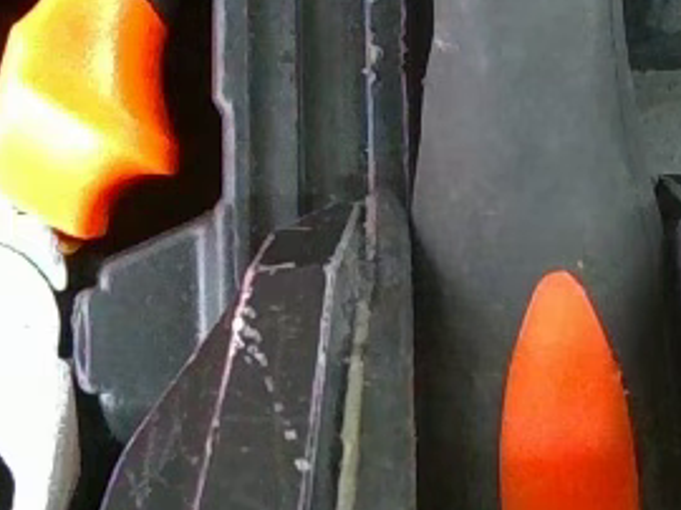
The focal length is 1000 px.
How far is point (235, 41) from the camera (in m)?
0.10
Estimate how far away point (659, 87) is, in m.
0.13
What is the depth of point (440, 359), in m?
0.08
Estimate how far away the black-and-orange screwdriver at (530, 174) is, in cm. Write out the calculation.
Actual size ~ 2.0 cm
Edges: (417, 175), (647, 173)
Size in pixels = sqrt((647 - 417)**2 + (175 - 173)**2) = 230 px
Depth = focal length * actual size / size in pixels = 1000 * 2.0 / 230 = 8.7 cm
